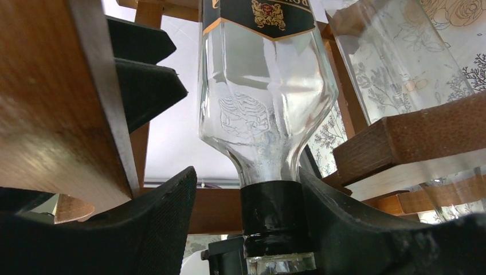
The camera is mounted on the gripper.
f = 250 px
Give the 3D coordinates of the black-and-gold label relative to the camera origin, in cm, with the axis convention x right, y down, z forward.
=> 1.6, -6.0, 12.2
where's the wine bottle relative to the fingertips? xyz in cm, axes x right, y down, z forward
=> 1.1, -4.1, -3.9
